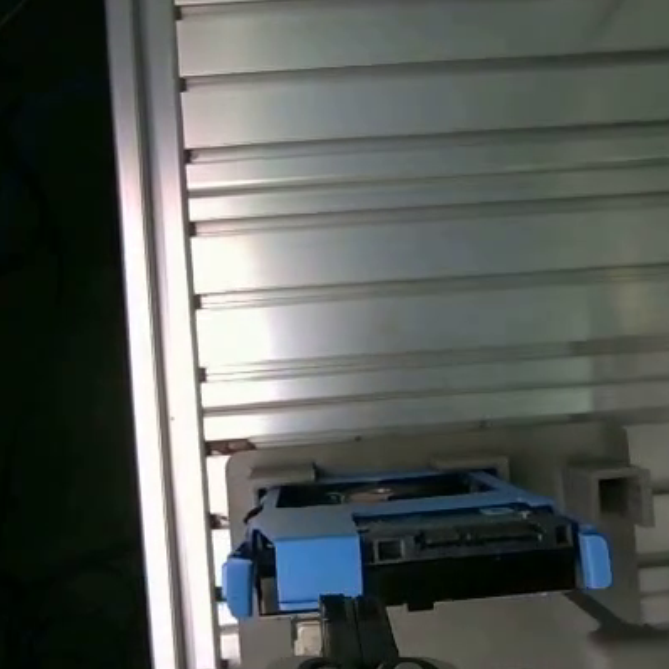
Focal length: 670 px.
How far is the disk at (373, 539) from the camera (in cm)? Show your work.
Actual size ≈ 11.5 cm
Edge pixels: (233, 547), (594, 529)
Apparent size = √((594 − 233)² + (547 − 529)²) = 361 px
Depth = focal length × actual size / apparent size = 670 × 11.5 / 361 = 21.3 cm
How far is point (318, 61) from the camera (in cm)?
36.7
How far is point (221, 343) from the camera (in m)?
0.36
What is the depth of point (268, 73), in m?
0.37
